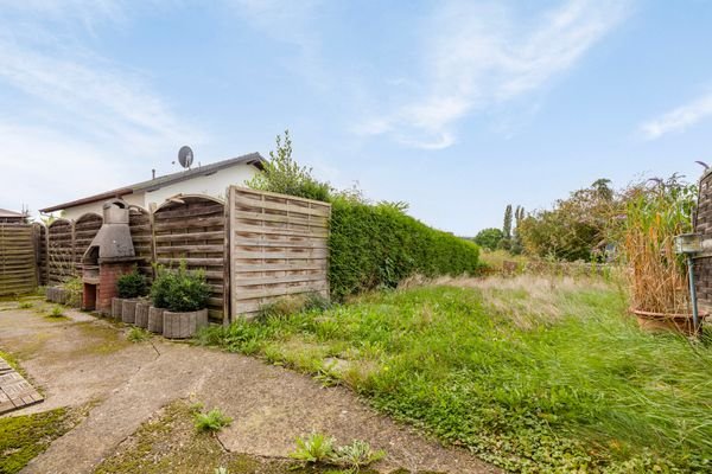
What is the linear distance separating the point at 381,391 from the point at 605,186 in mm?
21385

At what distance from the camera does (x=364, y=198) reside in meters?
8.34

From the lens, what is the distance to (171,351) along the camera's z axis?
12.7 feet

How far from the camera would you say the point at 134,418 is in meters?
2.32

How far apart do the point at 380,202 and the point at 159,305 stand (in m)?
5.78

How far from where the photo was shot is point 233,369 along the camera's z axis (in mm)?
3273

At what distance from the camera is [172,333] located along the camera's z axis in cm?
436

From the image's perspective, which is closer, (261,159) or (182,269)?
(182,269)

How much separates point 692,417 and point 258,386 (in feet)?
10.2

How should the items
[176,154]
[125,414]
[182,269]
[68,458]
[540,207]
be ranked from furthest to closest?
[540,207]
[176,154]
[182,269]
[125,414]
[68,458]

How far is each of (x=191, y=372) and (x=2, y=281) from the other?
983 centimetres

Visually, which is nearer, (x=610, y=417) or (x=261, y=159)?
(x=610, y=417)

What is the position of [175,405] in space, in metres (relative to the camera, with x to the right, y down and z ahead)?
(-1.48, 1.38, 2.52)

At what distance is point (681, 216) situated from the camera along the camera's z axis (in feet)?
13.1

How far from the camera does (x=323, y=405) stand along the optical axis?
8.25 feet

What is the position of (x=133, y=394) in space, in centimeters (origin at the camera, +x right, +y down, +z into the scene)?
(-197, 140, 273)

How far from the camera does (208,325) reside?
182 inches

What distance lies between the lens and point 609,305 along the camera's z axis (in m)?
4.93

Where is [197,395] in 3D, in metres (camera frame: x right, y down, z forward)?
(-1.40, 1.40, 2.71)

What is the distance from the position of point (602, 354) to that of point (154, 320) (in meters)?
5.64

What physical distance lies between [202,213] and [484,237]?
2548cm

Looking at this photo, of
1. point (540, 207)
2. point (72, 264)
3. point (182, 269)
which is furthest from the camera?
point (540, 207)

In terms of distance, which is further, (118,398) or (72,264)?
(72,264)
